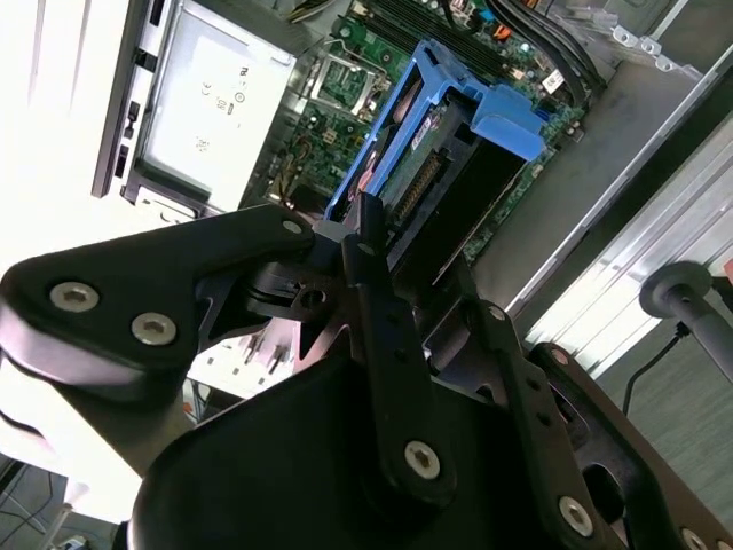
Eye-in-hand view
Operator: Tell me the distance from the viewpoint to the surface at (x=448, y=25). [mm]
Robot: 392 mm
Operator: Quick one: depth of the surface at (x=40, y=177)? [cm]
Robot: 51.4 cm
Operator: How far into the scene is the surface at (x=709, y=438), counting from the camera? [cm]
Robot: 196.9 cm
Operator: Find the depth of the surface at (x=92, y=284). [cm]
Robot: 7.0 cm
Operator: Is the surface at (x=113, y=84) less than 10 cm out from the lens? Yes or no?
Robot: No
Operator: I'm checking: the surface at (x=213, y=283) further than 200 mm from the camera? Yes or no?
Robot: No
